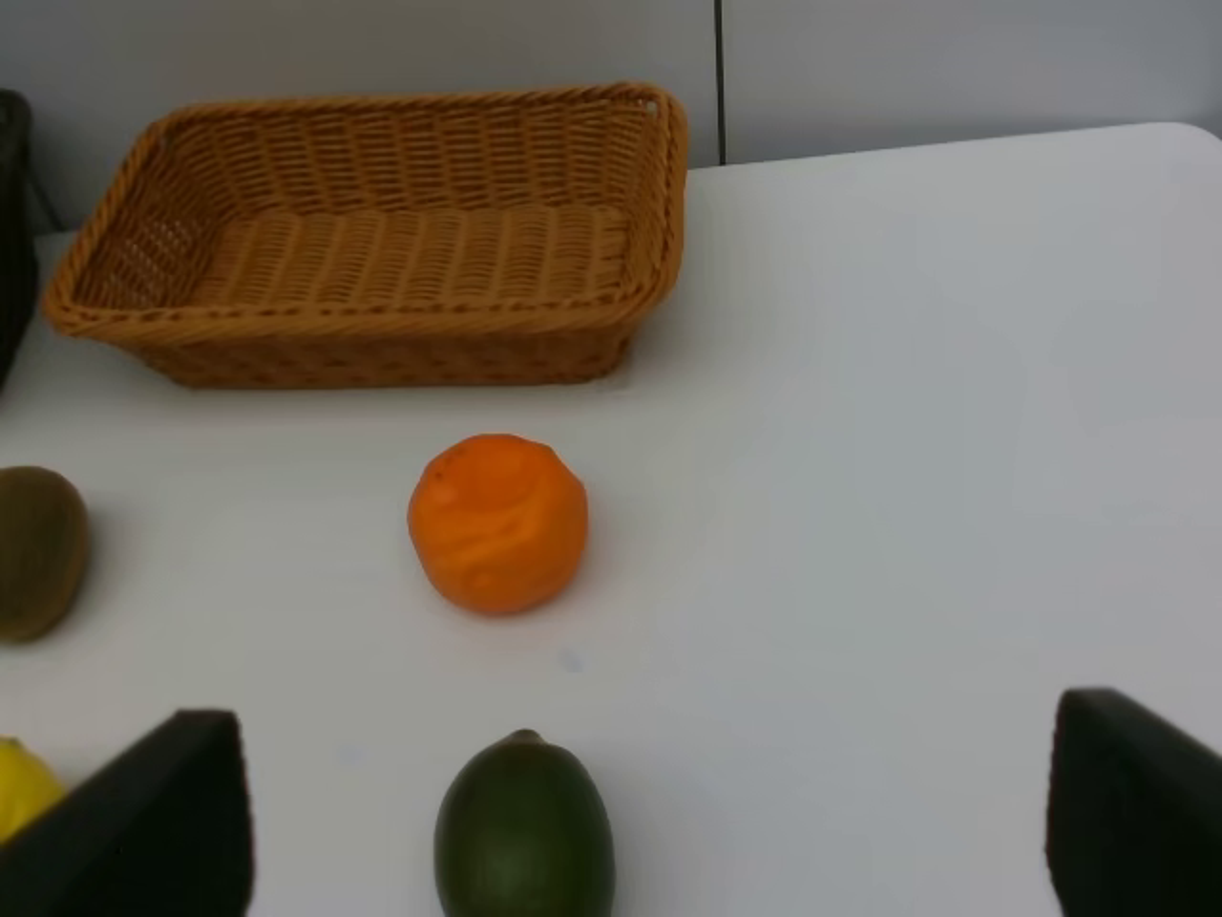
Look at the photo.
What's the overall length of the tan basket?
0.292 m.
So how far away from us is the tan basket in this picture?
0.533 m.
